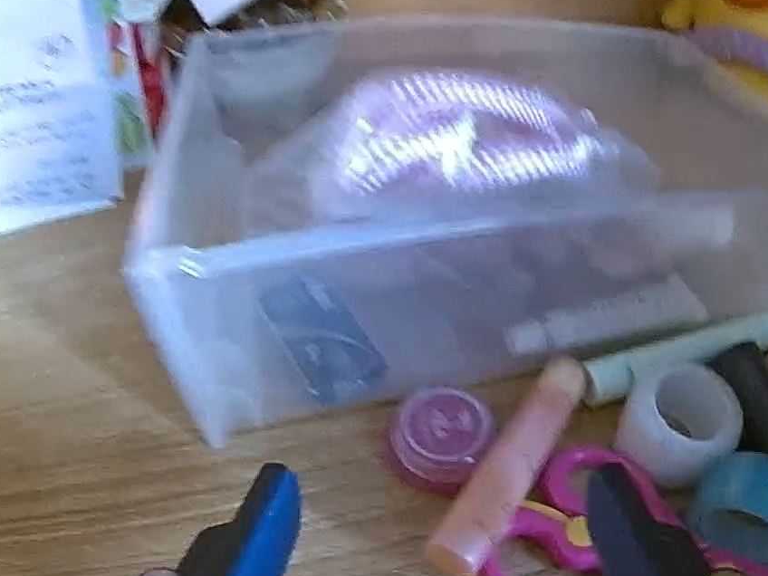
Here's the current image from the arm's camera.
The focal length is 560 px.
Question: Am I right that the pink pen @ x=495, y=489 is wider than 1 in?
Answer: no

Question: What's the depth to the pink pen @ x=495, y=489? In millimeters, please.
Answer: ~142 mm

